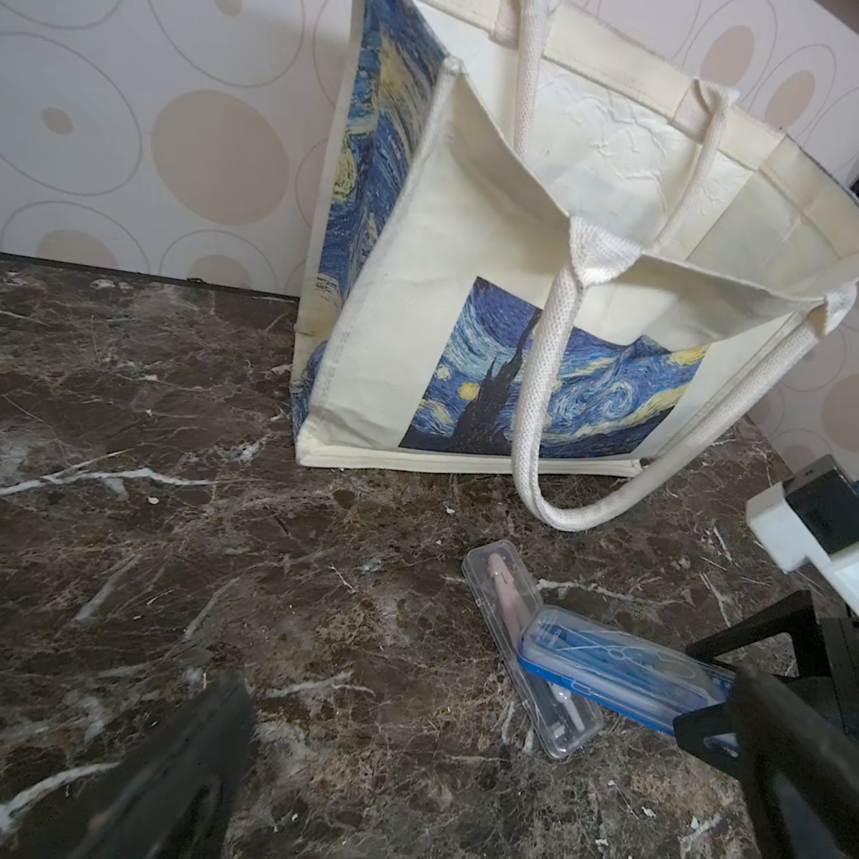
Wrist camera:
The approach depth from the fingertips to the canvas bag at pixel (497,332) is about 0.212 m.
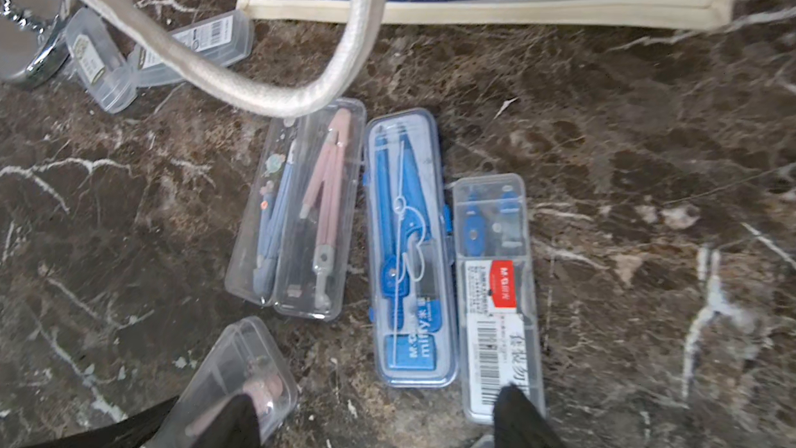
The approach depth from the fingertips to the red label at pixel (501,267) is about 0.127 m.
